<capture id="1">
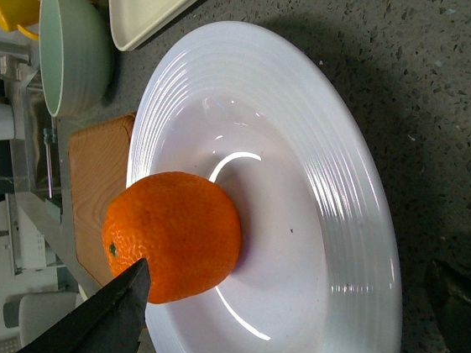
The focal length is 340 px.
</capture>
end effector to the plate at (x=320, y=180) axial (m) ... 0.026
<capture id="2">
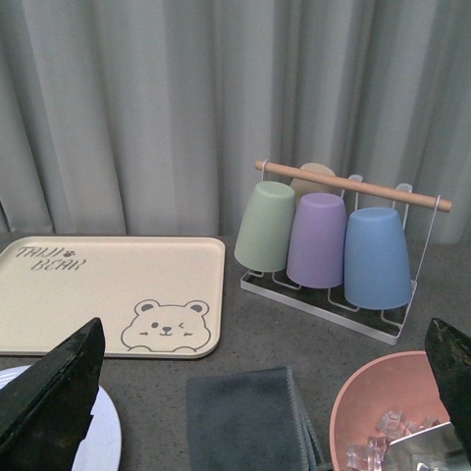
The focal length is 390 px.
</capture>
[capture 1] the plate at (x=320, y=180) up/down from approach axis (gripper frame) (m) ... 0.016 up
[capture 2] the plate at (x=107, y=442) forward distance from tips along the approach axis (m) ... 0.140
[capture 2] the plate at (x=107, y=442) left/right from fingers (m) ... 0.116 to the left
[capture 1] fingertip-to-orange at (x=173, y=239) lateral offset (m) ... 0.046 to the left
